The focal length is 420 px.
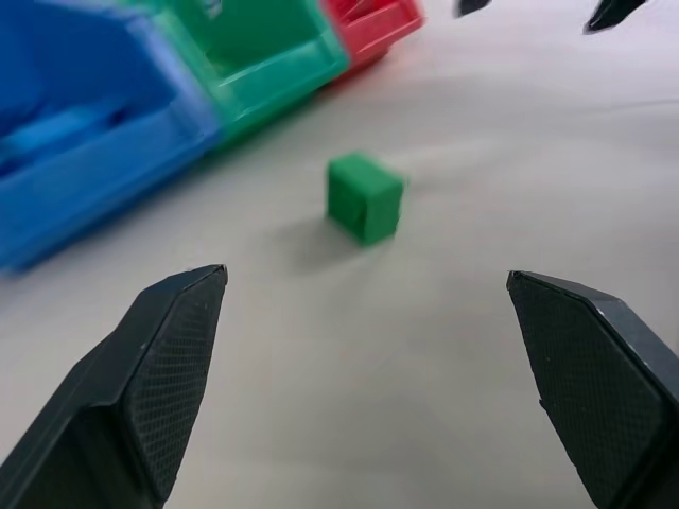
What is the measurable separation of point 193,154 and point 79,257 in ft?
0.22

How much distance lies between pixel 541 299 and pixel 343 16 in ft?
0.85

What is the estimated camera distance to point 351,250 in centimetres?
18.6

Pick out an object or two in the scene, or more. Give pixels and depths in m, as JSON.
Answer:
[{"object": "green block", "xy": [363, 197], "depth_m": 0.169}]

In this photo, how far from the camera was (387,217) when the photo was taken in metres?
0.18

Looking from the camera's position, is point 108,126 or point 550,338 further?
point 108,126

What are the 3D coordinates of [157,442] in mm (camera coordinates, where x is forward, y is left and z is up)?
(64, 28, -29)

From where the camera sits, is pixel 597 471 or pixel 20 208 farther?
pixel 20 208

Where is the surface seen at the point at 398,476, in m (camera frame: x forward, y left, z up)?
(0.103, -0.015, -0.055)

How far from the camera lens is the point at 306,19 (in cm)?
25.2

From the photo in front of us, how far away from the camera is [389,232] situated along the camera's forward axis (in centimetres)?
18.7

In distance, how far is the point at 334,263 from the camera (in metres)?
0.18

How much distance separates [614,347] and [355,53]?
256 mm

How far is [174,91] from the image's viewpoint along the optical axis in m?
0.18

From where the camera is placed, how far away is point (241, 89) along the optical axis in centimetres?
20.6

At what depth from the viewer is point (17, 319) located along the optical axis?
6.28 inches

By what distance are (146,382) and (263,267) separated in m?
0.12
